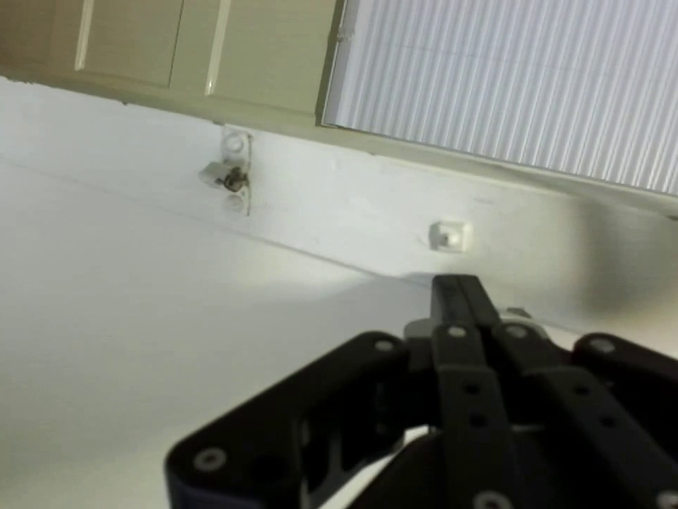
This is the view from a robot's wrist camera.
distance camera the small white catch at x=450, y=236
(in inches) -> 6.5 inches.
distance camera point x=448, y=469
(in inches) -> 2.9 inches.
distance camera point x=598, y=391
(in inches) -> 3.7 inches.
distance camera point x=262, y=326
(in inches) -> 8.1 inches.
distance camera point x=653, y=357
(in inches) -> 4.4 inches.
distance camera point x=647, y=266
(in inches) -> 5.8 inches.
